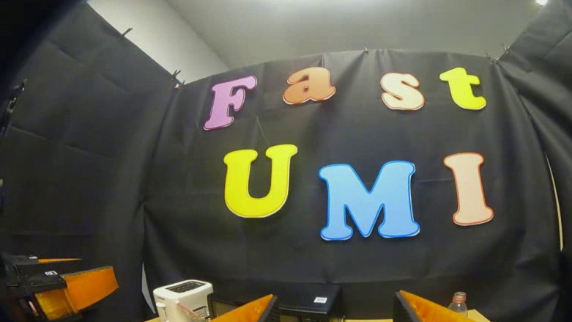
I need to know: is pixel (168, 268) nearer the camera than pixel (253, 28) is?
yes
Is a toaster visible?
yes
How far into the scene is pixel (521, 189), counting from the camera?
approximately 541 millimeters
